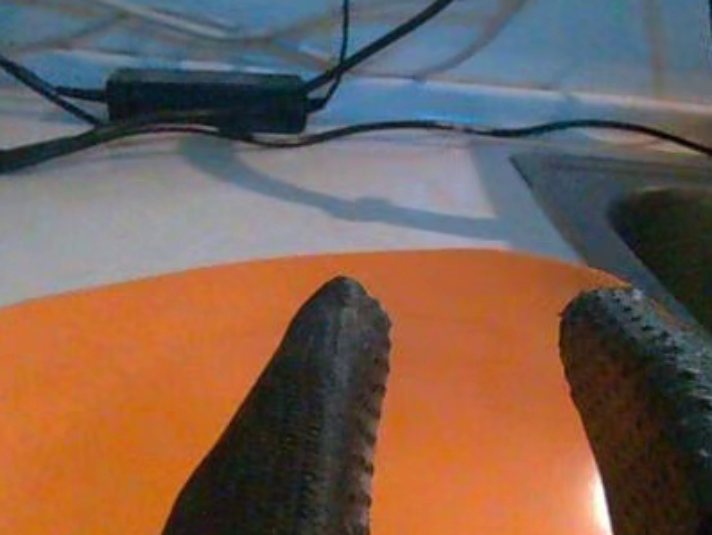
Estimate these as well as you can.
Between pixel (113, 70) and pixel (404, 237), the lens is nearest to pixel (404, 237).
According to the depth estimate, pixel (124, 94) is 483 millimetres from the camera.
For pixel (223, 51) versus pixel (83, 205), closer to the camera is pixel (83, 205).
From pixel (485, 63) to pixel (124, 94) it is 261 millimetres.
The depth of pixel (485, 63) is 545 millimetres.
